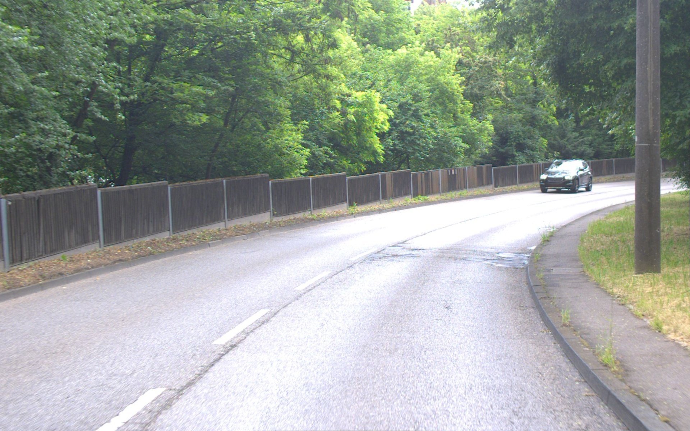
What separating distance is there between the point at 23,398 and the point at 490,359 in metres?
4.39

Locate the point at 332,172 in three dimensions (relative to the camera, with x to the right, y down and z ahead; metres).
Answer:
(-0.36, -1.40, 45.30)

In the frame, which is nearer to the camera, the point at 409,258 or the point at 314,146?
the point at 409,258

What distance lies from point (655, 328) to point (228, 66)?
1816cm

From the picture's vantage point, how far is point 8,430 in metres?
7.71

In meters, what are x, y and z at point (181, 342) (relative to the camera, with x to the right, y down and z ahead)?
(-1.57, 1.27, 11.99)

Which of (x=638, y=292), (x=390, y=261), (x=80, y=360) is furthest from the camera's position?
(x=390, y=261)

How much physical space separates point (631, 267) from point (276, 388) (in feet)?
35.4

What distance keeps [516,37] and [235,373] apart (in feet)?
45.9

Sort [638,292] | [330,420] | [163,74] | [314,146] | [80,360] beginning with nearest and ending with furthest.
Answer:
[330,420]
[80,360]
[638,292]
[163,74]
[314,146]

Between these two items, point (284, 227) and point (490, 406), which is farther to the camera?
point (284, 227)

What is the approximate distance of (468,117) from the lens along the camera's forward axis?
62487 mm

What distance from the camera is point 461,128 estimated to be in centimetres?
6019

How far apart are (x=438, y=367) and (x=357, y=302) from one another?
5.41 metres

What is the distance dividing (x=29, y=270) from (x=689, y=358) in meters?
9.98

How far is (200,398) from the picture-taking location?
29.5 feet

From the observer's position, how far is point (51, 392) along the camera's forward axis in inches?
358

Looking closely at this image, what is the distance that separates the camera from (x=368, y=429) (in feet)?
25.9

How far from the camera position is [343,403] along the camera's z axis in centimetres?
882

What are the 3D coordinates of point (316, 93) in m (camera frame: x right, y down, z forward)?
(-0.90, -4.06, 42.81)

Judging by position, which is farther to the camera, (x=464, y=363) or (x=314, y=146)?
(x=314, y=146)

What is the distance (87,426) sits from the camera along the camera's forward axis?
788 centimetres

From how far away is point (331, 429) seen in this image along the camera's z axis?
25.8 feet
